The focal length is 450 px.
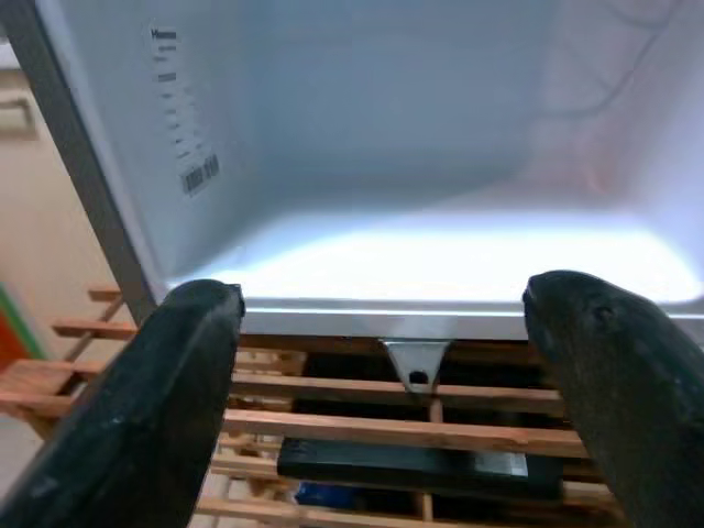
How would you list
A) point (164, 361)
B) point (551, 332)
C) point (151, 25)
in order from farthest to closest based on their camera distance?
point (151, 25) > point (551, 332) > point (164, 361)

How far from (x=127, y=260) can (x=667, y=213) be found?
37.0cm

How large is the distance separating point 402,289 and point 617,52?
26.0cm

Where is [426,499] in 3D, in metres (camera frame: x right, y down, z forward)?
(0.065, 0.213, 0.392)

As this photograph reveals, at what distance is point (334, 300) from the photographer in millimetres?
296

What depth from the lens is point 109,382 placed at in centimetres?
6.1

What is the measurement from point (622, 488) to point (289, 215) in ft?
1.144

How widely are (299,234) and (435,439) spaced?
19.2 cm

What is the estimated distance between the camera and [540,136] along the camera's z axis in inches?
16.17

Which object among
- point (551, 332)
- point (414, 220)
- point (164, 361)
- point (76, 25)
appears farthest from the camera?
point (414, 220)

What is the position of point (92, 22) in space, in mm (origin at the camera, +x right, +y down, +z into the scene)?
(-136, -125, 231)

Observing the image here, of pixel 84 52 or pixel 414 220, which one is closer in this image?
pixel 84 52

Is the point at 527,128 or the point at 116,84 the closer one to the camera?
the point at 116,84

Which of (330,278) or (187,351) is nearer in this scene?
(187,351)

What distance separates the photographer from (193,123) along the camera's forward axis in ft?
1.075

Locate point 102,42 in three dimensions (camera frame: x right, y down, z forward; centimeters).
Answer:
(-13.6, -11.8, 23.8)

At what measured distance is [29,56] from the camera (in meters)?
0.222

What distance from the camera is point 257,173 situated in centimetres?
43.8

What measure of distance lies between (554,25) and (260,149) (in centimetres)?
27.7

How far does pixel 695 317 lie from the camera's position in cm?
26.6

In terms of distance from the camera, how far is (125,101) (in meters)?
0.259

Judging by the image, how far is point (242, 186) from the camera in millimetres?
409

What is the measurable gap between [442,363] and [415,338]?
0.026 m
